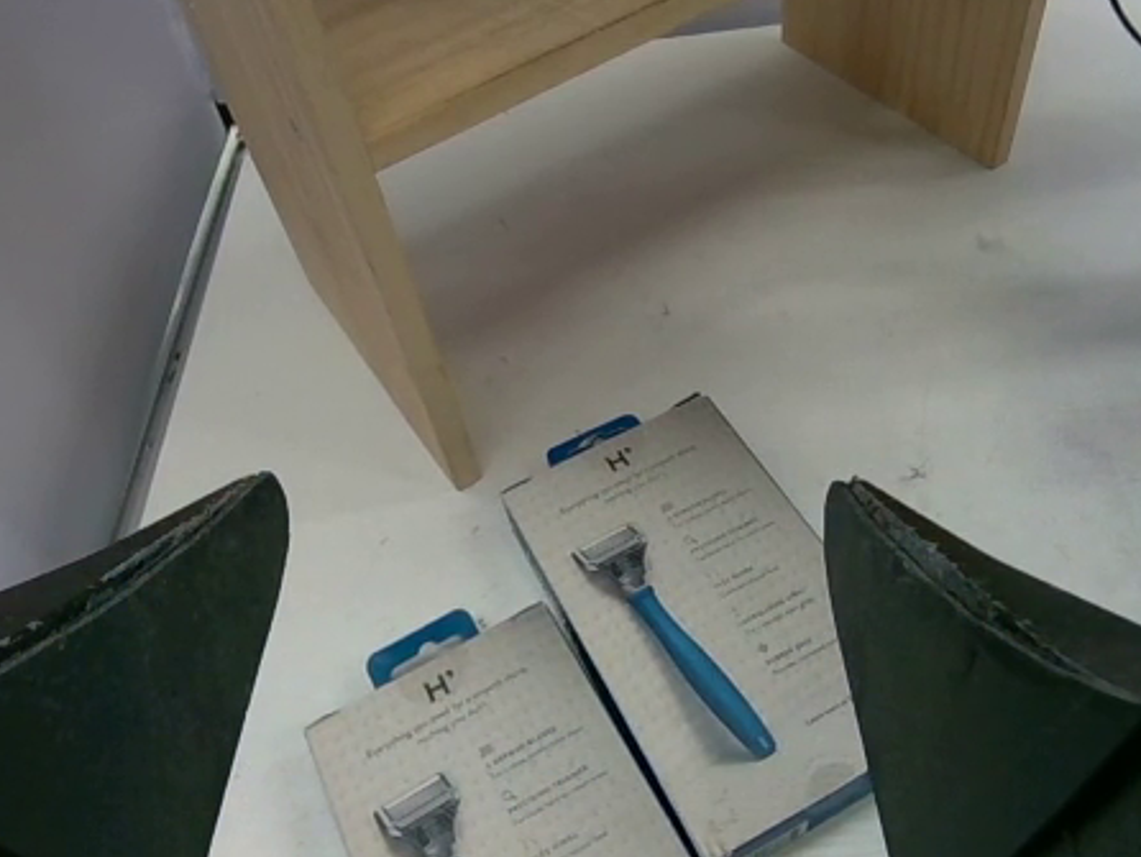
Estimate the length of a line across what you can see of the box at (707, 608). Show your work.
True size: about 19.0 cm
Edges: (611, 434), (824, 819)
Apparent size = sqrt((824 - 611)^2 + (819 - 434)^2) = 440 px
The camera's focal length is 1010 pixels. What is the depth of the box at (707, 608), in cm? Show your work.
Depth = focal length * true size / apparent size = 1010 * 19.0 / 440 = 43.6 cm
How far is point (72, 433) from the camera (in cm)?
55.0
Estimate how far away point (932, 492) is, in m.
0.48
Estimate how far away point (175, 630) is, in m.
0.11
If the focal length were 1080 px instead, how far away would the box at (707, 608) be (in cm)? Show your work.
Depth = focal length * true size / apparent size = 1080 * 19.0 / 440 = 46.6 cm
